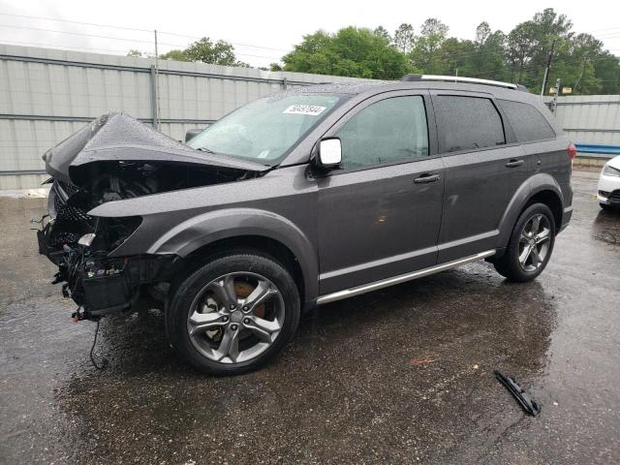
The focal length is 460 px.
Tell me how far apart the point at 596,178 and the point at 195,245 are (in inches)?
574

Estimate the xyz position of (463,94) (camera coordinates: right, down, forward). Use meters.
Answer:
(1.27, -1.14, 3.79)

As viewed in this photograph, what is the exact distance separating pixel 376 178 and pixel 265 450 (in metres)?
1.81

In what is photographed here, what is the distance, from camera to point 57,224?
9.35ft

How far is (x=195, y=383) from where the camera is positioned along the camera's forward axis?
271cm

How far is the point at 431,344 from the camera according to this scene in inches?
128

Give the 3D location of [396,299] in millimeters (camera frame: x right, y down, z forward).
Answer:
(770, 598, 4070)

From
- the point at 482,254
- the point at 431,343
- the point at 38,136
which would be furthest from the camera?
the point at 38,136

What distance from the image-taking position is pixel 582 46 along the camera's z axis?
3007 inches

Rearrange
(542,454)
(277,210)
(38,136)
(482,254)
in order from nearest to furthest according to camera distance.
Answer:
(542,454)
(277,210)
(482,254)
(38,136)

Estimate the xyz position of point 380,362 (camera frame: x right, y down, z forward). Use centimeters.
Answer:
(46, 85, 299)

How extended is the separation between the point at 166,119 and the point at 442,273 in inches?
300

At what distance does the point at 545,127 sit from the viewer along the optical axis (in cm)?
438

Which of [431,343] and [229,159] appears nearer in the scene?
[229,159]

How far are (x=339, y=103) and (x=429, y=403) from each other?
6.50 feet

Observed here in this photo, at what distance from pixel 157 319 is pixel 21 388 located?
1.07 metres

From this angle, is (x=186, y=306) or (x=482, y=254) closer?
(x=186, y=306)

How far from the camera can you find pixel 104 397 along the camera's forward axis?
8.39ft

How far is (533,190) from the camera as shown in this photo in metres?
4.13

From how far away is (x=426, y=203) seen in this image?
134 inches

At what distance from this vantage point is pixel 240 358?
9.15 ft

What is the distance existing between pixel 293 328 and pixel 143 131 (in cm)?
153

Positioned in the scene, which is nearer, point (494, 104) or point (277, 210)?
point (277, 210)
